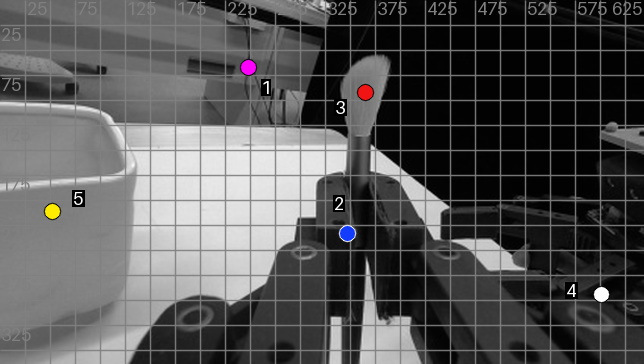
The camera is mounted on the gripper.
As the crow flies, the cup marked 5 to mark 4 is 10.6 inches.
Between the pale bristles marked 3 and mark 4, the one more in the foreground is the pale bristles marked 3.
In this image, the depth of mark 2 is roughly 3.2 inches.
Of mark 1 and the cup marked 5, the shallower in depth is the cup marked 5.
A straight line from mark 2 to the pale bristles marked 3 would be 1.6 inches long.
